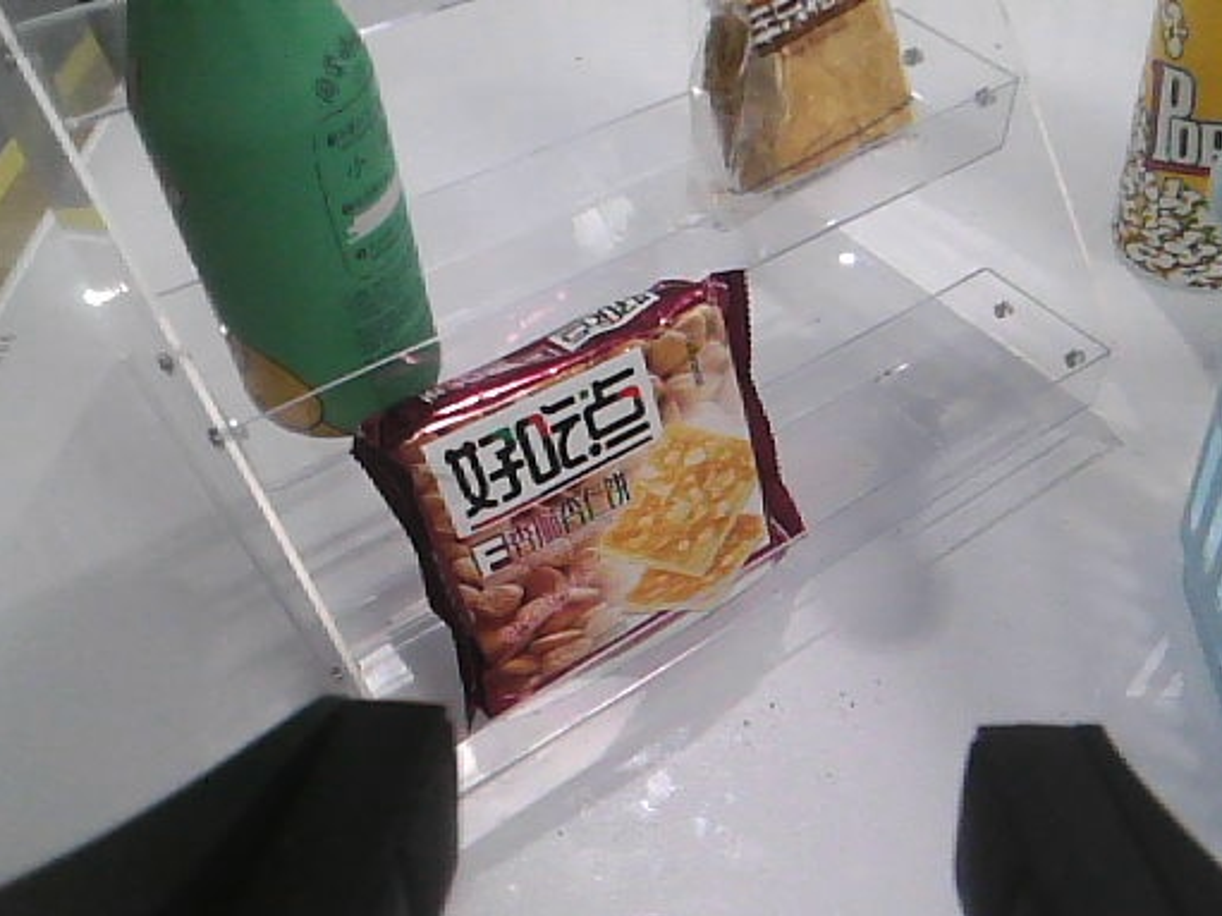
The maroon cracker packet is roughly 135 mm across.
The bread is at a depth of 438 mm.
